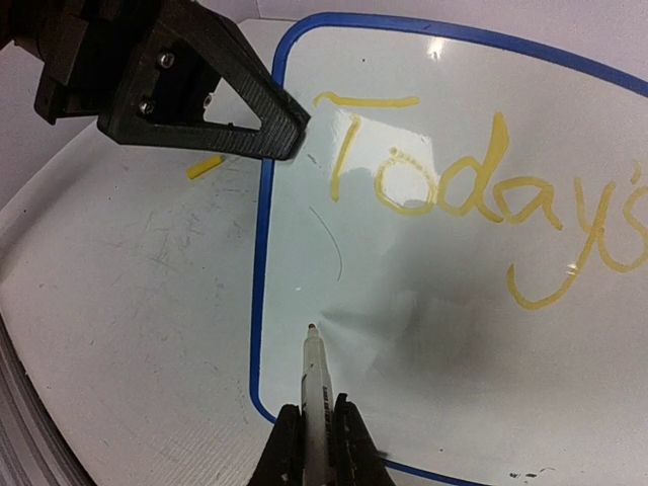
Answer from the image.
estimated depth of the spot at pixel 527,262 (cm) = 11.3
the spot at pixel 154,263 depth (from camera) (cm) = 30.7
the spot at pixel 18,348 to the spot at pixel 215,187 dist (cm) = 28.5
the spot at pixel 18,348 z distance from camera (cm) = 26.6
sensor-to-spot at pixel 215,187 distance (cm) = 35.5
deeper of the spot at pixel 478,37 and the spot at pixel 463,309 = spot at pixel 463,309
